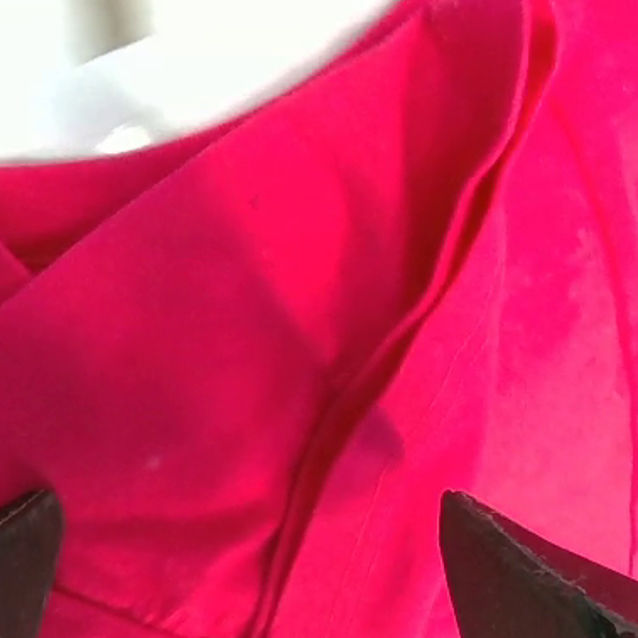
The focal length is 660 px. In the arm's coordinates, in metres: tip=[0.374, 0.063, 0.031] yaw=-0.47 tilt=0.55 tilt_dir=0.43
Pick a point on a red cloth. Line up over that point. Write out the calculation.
Red cloth: at (483, 265)
Where the gripper would land: (238, 495)
Offset right in the image ≈ 0.064 m
Offset up in the image ≈ 0.048 m
Image right, in the arm's axes = (cos(yaw), sin(yaw)) = (cos(-0.47), sin(-0.47)) = (0.892, -0.453)
Image up, in the arm's axes = (-sin(yaw), cos(yaw)) = (0.453, 0.892)
Move = offset right × image right + offset up × image up = 0.064 × (0.892, -0.453) + 0.048 × (0.453, 0.892) = (0.079, 0.014) m
New position = tip + move = (0.374, 0.063) + (0.079, 0.014) = (0.453, 0.077) m
Distance to move = √(0.079² + 0.014²) = 0.080 m
Lined up before the move (within 0.02 m)? 0.080 ≥ 0.02, so no
